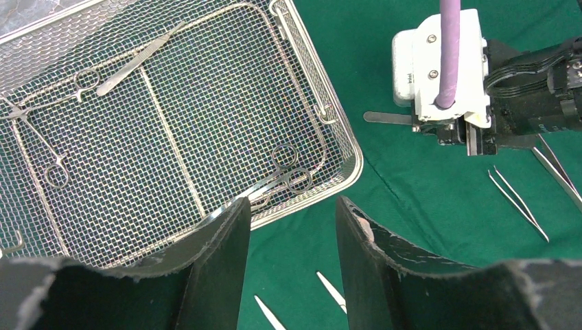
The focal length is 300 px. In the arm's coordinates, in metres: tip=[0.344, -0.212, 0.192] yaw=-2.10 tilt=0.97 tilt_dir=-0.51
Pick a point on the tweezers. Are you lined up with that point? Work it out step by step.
Tweezers: pixel (524, 210)
Going straight down, the gripper lands at: (296, 198)
Gap right in the picture: about 0.248 m
Gap up in the picture: about -0.017 m
Picture right, in the arm's axes = (cos(yaw), sin(yaw)) = (cos(-2.10), sin(-2.10)) = (-0.505, -0.863)
Picture up, in the arm's axes = (-sin(yaw), cos(yaw)) = (0.863, -0.505)
Move = gap right * picture right + gap up * picture up = 0.248 * (-0.505, -0.863) + (-0.017) * (0.863, -0.505) = (-0.140, -0.205) m
Target = tip + move = (0.344, -0.212) + (-0.140, -0.205) = (0.204, -0.417) m
Distance to move = sqrt((-0.140)^2 + (-0.205)^2) = 0.248 m
Lined up (within 0.02 m)? 0.248 >= 0.02, so no
